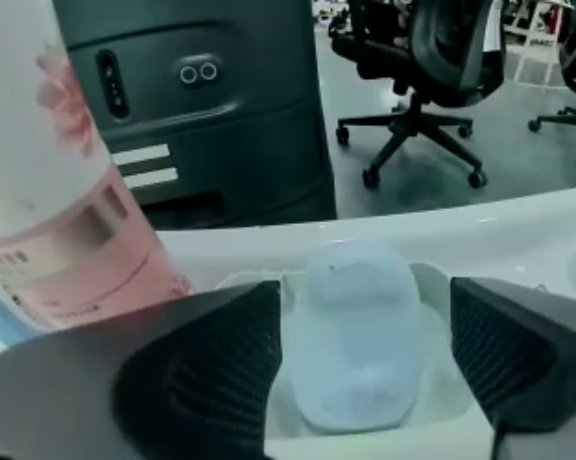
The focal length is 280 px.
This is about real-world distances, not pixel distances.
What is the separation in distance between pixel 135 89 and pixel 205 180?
6.26 inches

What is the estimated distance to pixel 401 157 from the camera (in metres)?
1.047

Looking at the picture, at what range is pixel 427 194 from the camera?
88.2 cm

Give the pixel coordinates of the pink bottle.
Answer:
(30, 169)

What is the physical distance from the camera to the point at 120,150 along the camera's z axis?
381 mm

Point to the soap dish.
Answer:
(432, 283)

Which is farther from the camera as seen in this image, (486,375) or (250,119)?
(250,119)

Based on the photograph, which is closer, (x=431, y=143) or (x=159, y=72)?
(x=159, y=72)

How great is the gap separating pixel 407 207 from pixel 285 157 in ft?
1.878

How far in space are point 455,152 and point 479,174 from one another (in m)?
0.125

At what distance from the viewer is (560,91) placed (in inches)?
52.18

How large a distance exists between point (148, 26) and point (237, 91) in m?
0.137

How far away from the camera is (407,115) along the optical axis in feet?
3.089

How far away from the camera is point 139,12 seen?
0.260 metres

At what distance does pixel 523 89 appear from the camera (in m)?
1.415

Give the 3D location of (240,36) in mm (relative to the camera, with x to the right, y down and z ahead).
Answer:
(-73, -231, 300)

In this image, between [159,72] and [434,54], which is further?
[434,54]

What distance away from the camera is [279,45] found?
325 millimetres

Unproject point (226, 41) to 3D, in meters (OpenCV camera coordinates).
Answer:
(-0.090, -0.222, 0.301)
